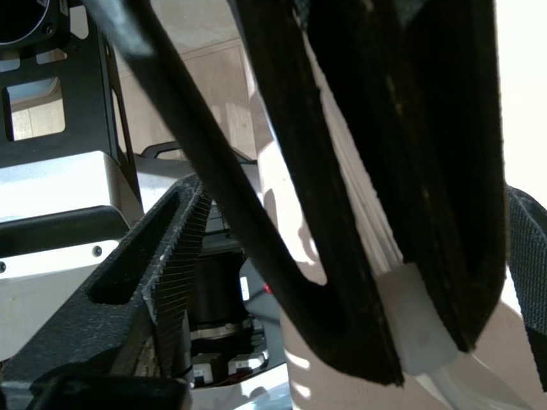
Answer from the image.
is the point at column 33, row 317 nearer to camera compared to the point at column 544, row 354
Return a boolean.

false

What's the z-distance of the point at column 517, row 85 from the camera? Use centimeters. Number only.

18.6

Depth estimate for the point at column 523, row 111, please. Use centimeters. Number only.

18.5

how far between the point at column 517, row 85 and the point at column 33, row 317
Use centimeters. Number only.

31.0

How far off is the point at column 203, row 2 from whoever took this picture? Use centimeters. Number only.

107.0

